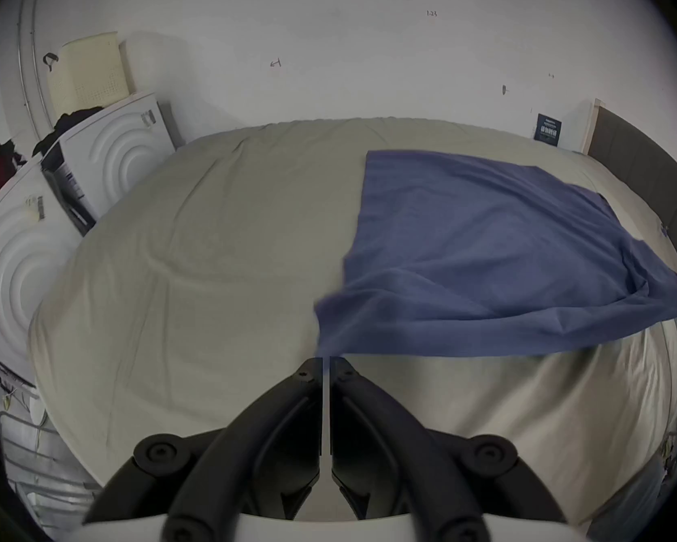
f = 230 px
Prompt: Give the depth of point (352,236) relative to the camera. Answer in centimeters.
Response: 29.6

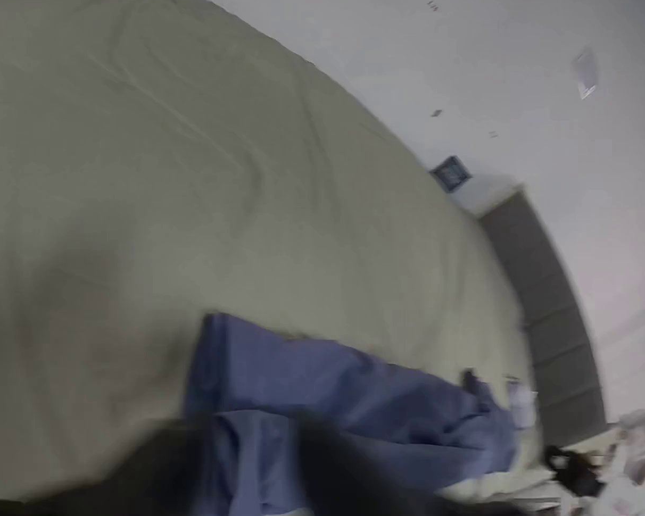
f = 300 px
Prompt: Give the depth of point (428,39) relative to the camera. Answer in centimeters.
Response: 89.3

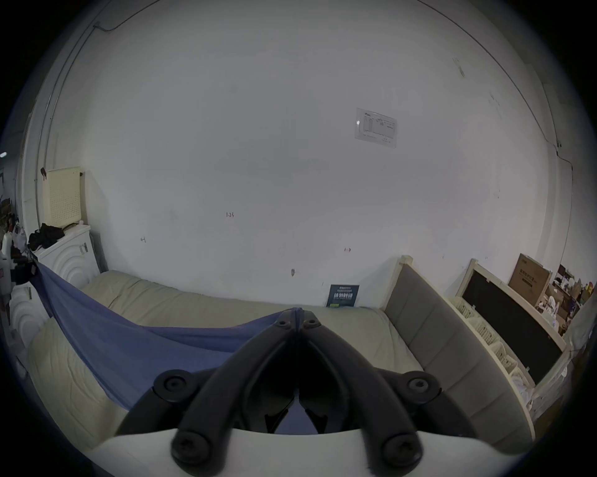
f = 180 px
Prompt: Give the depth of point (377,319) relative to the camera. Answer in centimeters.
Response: 83.7

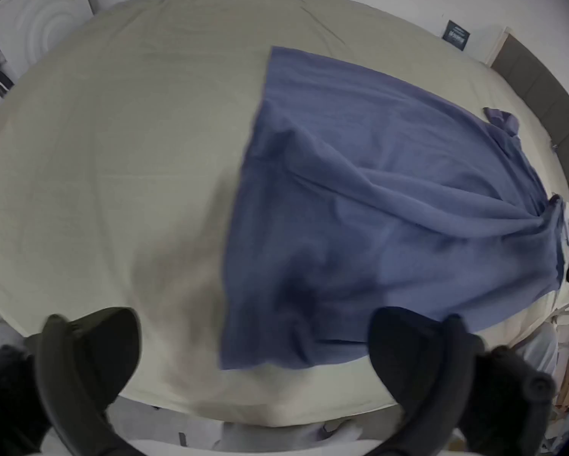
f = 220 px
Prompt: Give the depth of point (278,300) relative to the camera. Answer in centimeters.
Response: 13.3

